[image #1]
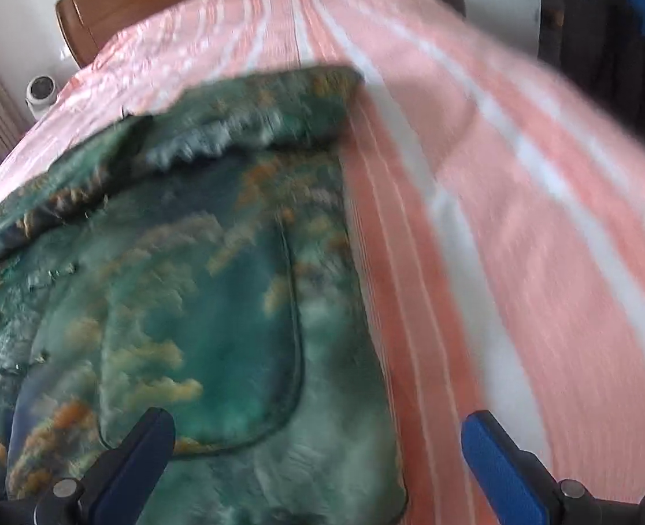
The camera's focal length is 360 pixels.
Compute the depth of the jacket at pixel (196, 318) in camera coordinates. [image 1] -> The camera's distance to the jacket at pixel (196, 318) comes out to 19.4 cm.
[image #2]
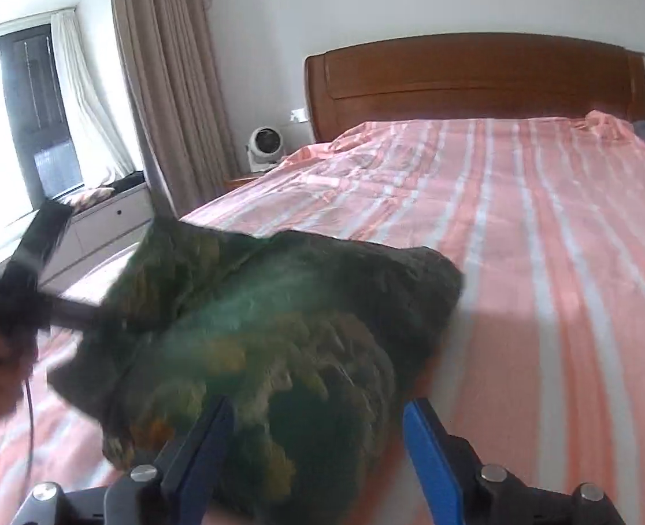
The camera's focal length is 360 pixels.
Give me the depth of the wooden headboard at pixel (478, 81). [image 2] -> The wooden headboard at pixel (478, 81) is at a depth of 142.5 cm.
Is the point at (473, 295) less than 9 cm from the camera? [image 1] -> no
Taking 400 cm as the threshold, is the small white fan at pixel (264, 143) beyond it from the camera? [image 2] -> no
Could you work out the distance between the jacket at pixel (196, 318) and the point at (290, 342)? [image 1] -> The distance from the jacket at pixel (196, 318) to the point at (290, 342) is 6.2 cm.
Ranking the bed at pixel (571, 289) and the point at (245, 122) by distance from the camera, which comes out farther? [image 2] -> Checking the bed at pixel (571, 289) against the point at (245, 122), the farther from the camera turns out to be the point at (245, 122).
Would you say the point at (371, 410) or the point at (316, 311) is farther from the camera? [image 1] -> Between the point at (371, 410) and the point at (316, 311), the more distant from the lens is the point at (316, 311).
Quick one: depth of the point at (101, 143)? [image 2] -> The range from the camera to the point at (101, 143) is 205.6 cm.
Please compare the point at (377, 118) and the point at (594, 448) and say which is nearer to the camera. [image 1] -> Looking at the point at (377, 118) and the point at (594, 448), the camera sits closer to the point at (594, 448).
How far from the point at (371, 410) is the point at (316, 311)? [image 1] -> The distance from the point at (316, 311) to the point at (371, 410) is 5.8 cm.
